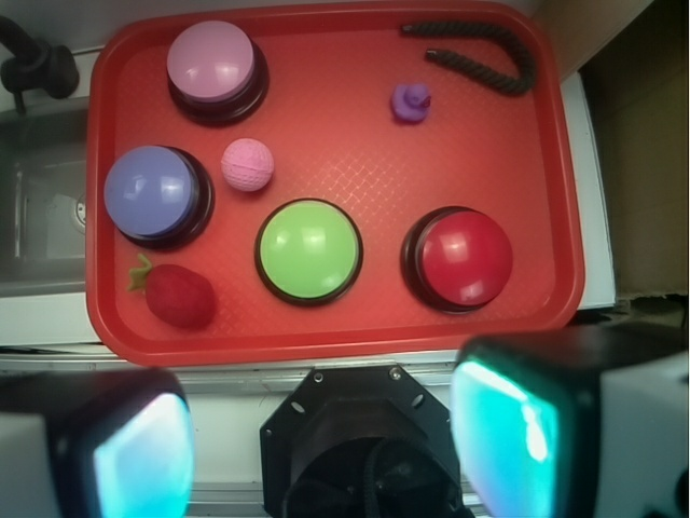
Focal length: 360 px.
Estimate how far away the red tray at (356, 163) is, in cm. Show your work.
Real size ≈ 41.8 cm
Opposite edges: (87, 195), (572, 166)
Apparent size = sqrt((572 - 87)^2 + (195 - 166)^2) = 486 px
Depth = focal length * real size / apparent size = 360 * 41.8 / 486 = 31.0 cm
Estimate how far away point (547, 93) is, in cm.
30.1
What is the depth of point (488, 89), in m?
0.313
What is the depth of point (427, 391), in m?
0.280
